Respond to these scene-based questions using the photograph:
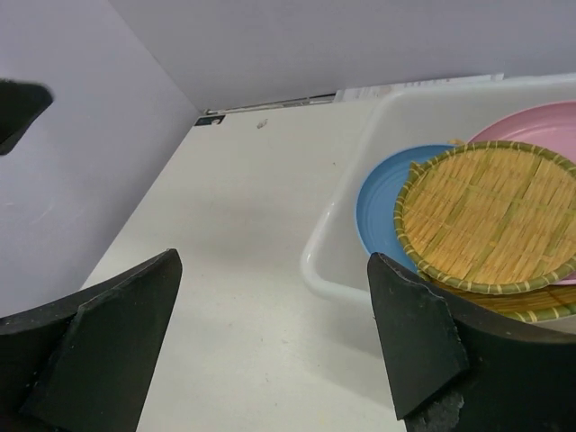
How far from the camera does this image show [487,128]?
15.55 inches

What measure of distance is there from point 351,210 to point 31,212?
2.296ft

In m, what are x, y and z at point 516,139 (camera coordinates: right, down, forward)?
(0.253, -0.091, 0.388)

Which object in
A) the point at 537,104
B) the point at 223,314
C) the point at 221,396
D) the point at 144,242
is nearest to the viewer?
the point at 537,104

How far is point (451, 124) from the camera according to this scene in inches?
18.09

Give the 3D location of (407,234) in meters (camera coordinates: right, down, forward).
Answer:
(0.123, 0.014, 0.365)

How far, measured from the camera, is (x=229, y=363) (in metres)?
0.51

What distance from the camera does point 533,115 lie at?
1.250 feet

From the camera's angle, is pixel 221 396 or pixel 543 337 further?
pixel 221 396

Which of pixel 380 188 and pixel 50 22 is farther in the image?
pixel 50 22

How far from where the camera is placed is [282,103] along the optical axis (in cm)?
86.5

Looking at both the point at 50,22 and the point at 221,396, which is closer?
the point at 221,396

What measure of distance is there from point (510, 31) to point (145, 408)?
806 millimetres

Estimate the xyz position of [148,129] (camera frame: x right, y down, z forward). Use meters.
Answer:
(-0.369, -0.245, 0.930)

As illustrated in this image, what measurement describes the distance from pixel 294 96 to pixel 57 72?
522 mm

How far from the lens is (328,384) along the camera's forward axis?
425 mm

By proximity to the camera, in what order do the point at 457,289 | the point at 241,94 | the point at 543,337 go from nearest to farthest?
the point at 543,337 < the point at 457,289 < the point at 241,94

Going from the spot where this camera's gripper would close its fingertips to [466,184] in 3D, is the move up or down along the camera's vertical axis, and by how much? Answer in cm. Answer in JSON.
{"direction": "up", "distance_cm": 5.6}

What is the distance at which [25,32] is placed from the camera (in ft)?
2.29

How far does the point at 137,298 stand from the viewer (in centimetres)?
10.8

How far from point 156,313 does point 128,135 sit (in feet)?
2.89

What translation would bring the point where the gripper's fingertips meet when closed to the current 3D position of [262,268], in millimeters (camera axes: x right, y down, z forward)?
(-36, 61, 428)

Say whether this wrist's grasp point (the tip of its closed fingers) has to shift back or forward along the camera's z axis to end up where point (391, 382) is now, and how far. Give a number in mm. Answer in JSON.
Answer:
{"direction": "back", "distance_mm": 30}

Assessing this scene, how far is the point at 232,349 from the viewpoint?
0.52m

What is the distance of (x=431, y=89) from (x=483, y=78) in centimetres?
23.0

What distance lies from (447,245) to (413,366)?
277 millimetres

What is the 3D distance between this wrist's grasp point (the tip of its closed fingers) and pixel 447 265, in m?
0.24
